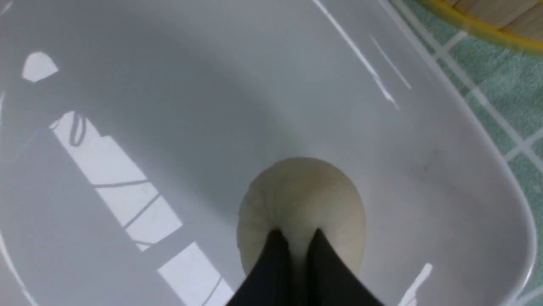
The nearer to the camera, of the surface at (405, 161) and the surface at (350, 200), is the surface at (350, 200).
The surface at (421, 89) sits 5.8 inches from the camera.
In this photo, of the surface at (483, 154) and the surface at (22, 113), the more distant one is the surface at (22, 113).
